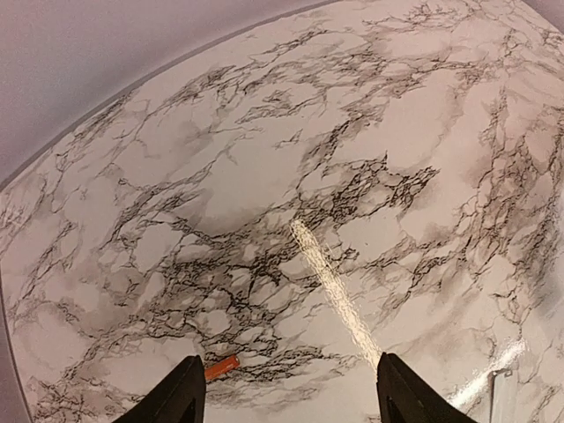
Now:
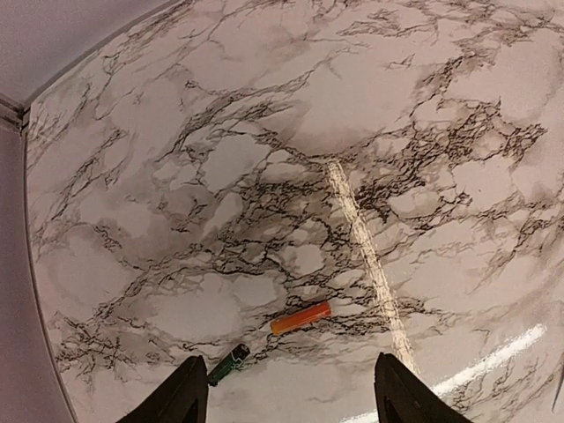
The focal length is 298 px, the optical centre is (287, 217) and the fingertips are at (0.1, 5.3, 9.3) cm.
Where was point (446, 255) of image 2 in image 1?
[337, 305]
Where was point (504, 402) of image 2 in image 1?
out of view
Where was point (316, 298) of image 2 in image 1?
[227, 353]
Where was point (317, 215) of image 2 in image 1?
[221, 285]
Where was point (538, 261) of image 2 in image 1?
[439, 296]
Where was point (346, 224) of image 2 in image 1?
[245, 290]
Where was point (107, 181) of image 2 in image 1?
[64, 265]
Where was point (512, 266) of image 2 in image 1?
[409, 306]
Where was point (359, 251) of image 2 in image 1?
[258, 311]
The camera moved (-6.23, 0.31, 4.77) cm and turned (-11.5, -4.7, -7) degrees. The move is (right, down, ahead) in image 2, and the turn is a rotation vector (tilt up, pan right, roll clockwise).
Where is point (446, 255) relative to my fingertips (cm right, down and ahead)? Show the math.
Match in image 1: (337, 305)
Lens distortion: too large to triangulate
Depth by eye ~ 19.7 cm
Right of the camera ~ 11.7 cm
Down from the camera ~ 2.8 cm
From the fingertips = (right, down, depth) - fingertips = (11.7, 2.8, 19.7) - (0.1, 5.3, 9.3) = (11.6, -2.5, 10.4) cm
Is that point where the fingertips would close? no
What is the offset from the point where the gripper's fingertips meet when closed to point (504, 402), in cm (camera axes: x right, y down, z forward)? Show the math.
Match in image 1: out of view, so can't triangulate
Depth by eye ~ 16.7 cm
Right of the camera ~ 17.9 cm
Down from the camera ~ 15.2 cm
From the fingertips = (right, down, depth) - fingertips = (17.9, 15.2, 16.7) - (0.1, 5.3, 9.3) = (17.8, 9.9, 7.4) cm
Is that point where the fingertips would close? no
